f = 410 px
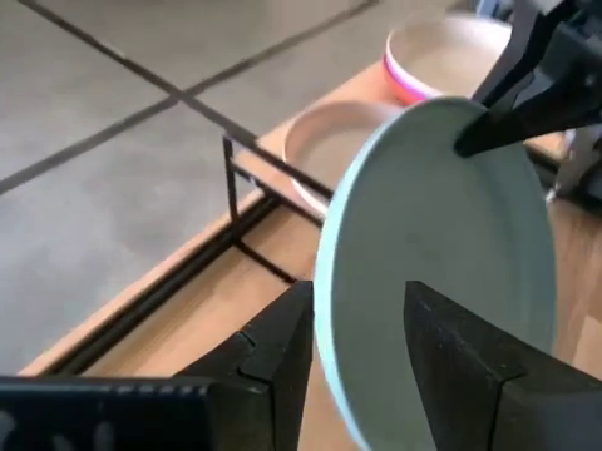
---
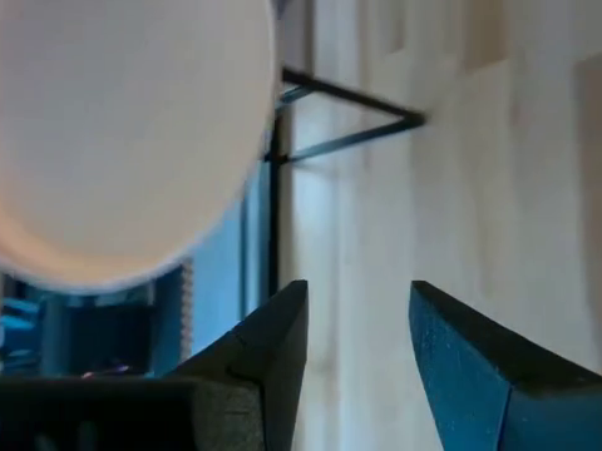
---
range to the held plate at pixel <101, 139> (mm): 196
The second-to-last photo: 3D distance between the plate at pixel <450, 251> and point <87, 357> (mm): 364
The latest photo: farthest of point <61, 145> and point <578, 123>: point <578, 123>
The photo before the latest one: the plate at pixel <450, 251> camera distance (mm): 219
